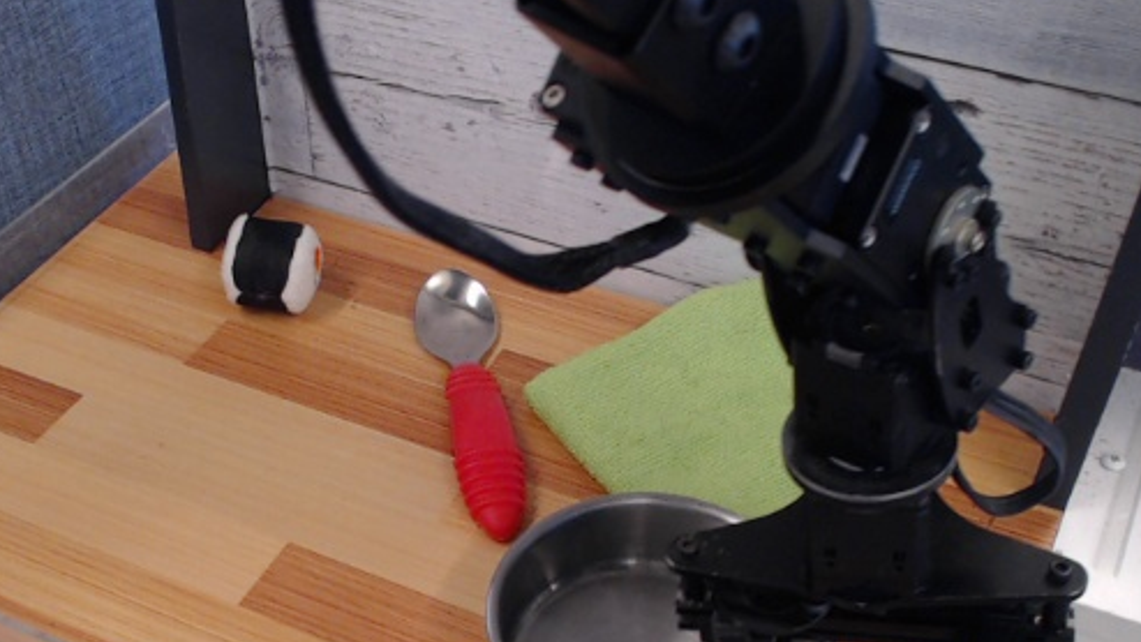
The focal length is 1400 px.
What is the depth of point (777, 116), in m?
0.21
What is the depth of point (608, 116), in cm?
23.0
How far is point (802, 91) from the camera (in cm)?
21.2
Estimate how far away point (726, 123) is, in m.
0.21
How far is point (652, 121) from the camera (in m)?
0.22
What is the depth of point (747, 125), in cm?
21.4
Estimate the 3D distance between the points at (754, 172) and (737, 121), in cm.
1.0
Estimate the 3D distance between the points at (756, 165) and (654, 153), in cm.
1.7
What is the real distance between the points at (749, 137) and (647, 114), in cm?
1.6
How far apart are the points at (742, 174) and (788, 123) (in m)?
0.01
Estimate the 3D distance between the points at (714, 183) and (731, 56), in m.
0.02
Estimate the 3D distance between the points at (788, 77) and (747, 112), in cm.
0.9
